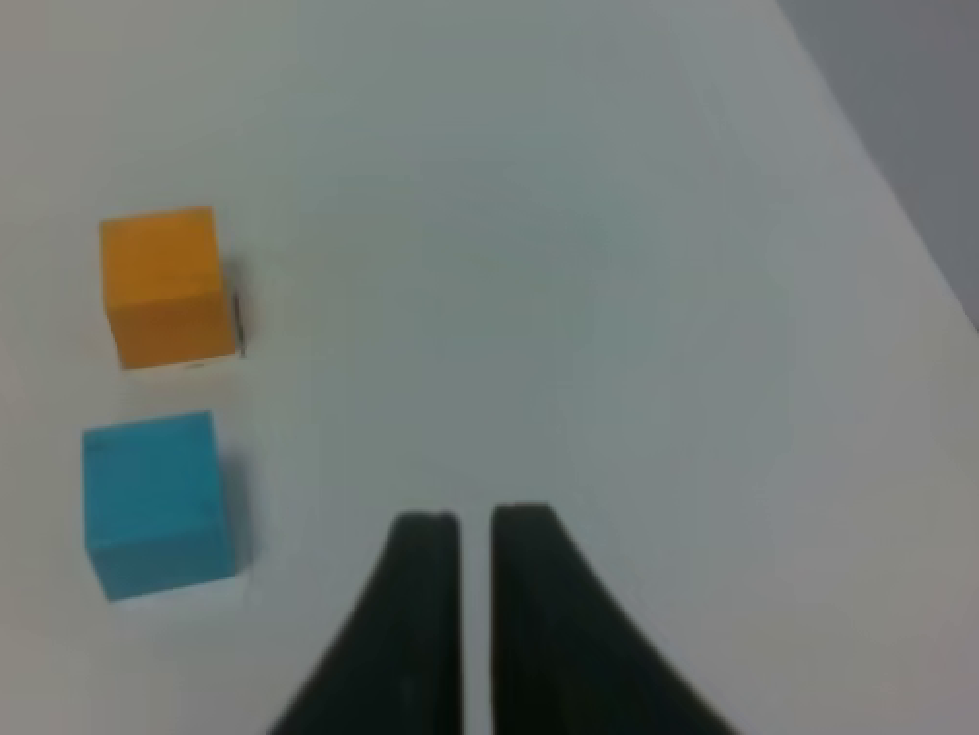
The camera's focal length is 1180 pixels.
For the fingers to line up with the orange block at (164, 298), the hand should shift 8.5 centimetres to the left.
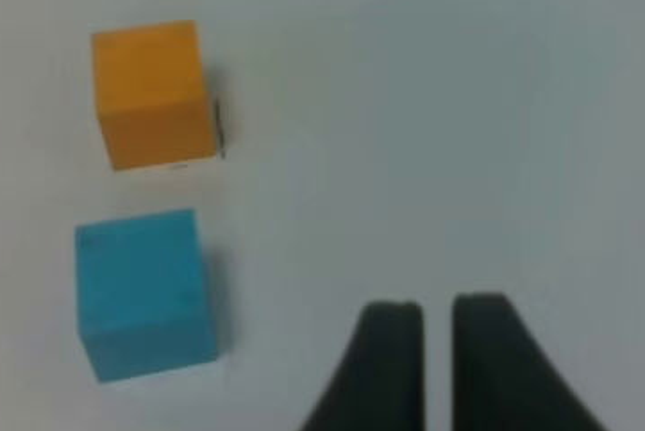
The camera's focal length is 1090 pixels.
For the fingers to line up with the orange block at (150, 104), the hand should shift 8.5 centimetres to the left.
